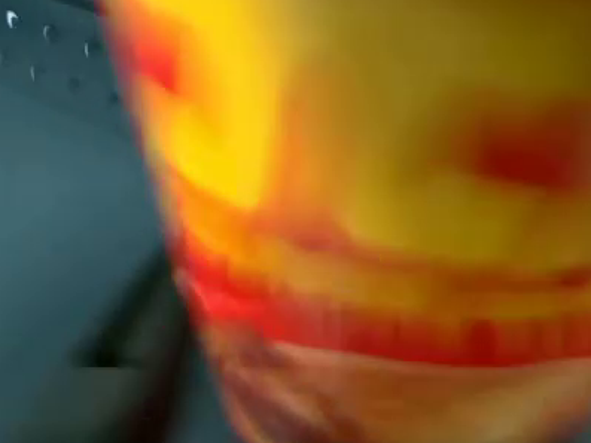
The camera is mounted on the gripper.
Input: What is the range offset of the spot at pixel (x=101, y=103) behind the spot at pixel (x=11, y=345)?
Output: 7.3 centimetres
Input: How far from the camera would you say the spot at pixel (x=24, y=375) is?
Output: 16.4 centimetres
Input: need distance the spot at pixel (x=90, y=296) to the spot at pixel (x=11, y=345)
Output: 2.8 centimetres
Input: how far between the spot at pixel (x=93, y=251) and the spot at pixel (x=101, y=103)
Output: 8.1 centimetres
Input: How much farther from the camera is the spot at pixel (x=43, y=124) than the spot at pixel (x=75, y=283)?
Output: 8.2 centimetres
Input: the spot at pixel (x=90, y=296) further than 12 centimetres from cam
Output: Yes
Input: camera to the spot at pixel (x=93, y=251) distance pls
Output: 20.5 centimetres
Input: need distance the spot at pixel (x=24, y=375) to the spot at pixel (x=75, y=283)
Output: 3.9 centimetres
